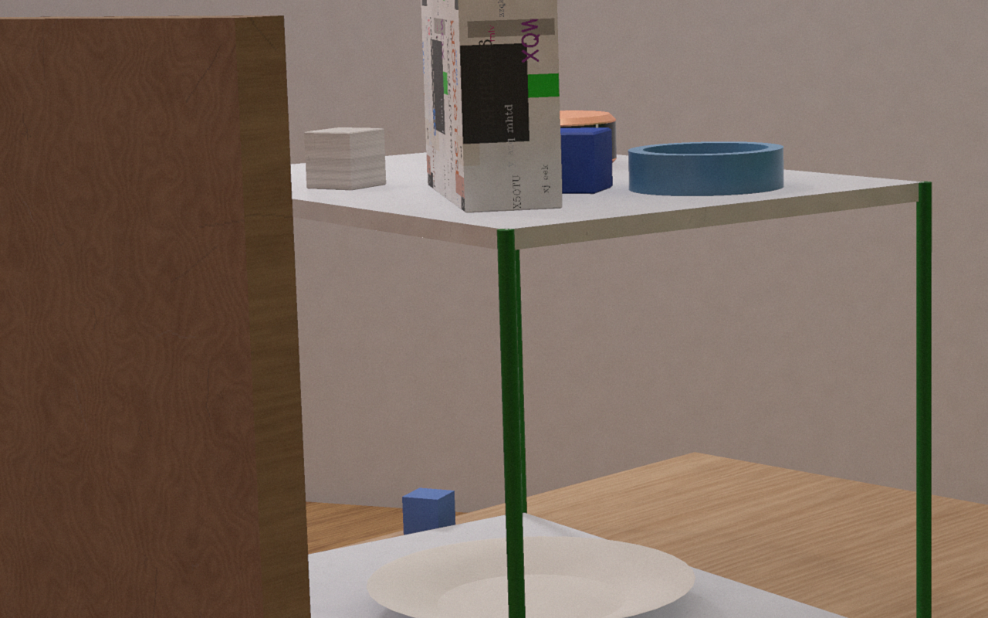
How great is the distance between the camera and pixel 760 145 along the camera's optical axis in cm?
134.6

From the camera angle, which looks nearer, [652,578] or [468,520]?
[652,578]

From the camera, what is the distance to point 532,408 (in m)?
4.373

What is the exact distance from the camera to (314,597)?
1.515 m

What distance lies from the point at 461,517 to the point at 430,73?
514mm

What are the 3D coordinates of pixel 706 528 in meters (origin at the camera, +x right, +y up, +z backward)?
(0.165, -0.170, -1.711)

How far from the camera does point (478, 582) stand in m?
1.524

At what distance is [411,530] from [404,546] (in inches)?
2.92

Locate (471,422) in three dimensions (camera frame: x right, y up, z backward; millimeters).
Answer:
(-46, -227, -4427)

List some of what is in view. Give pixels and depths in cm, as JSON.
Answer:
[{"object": "plate", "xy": [549, 579], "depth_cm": 152.6}]

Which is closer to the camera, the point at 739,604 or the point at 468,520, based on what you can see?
the point at 739,604

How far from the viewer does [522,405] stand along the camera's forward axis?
5.633ft

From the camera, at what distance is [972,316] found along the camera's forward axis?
4.021 meters

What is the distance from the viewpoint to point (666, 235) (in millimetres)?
4213

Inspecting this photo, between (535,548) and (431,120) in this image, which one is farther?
(535,548)

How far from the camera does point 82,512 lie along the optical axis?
31.40 inches

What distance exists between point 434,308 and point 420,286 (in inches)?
2.07

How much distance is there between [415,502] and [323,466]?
2.879 meters
